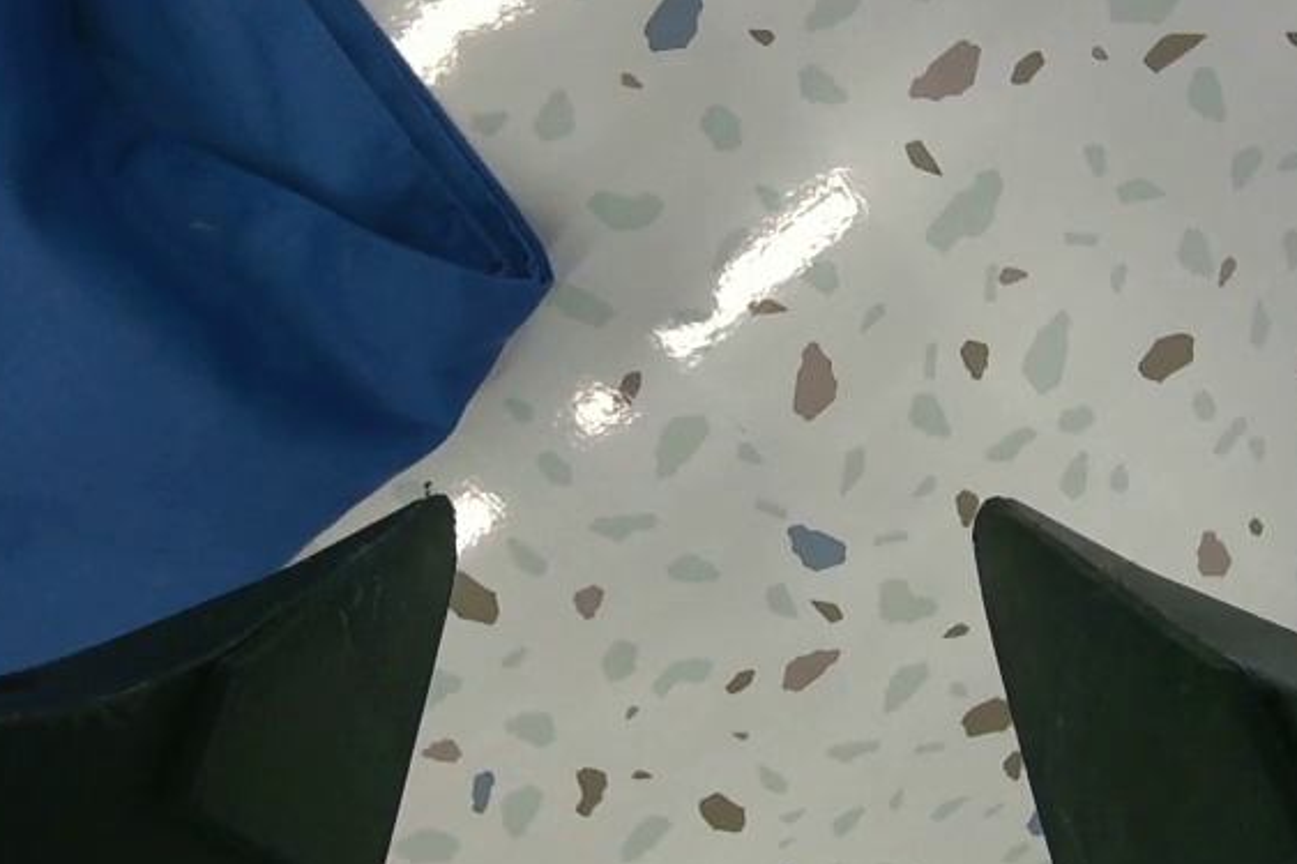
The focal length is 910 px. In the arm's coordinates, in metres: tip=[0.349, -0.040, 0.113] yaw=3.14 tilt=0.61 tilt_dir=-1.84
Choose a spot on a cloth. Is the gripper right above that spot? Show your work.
Cloth: at (252, 277)
Spot straight below the gripper: (649, 368)
Offset right in the image ~ -0.092 m
Offset up in the image ~ 0.031 m
Image right, in the arm's axes = (cos(yaw), sin(yaw)) = (cos(3.14), sin(3.14)) = (-1.000, 0.002)
Image up, in the arm's axes = (-sin(yaw), cos(yaw)) = (-0.002, -1.000)
Move = offset right * image right + offset up * image up = -0.092 * (-1.000, 0.002) + 0.031 * (-0.002, -1.000) = (0.092, -0.031) m
Goal = tip + move = (0.349, -0.040) + (0.092, -0.031) = (0.441, -0.071) m
Length of the move = sqrt(0.092**2 + (-0.031)**2) = 0.097 m
Lined up (within 0.02 m)? 0.097 >= 0.02, so no
